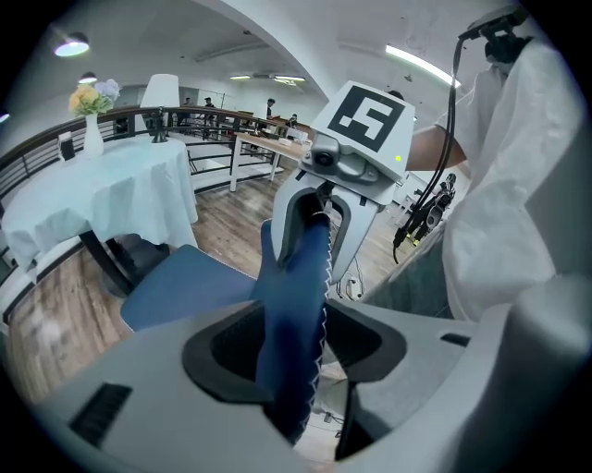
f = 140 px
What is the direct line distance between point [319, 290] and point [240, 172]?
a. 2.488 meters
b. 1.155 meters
a
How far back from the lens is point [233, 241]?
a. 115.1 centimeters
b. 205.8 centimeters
a
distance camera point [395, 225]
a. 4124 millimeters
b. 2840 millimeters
b
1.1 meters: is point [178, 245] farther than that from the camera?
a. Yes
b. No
b
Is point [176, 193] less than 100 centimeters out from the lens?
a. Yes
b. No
a
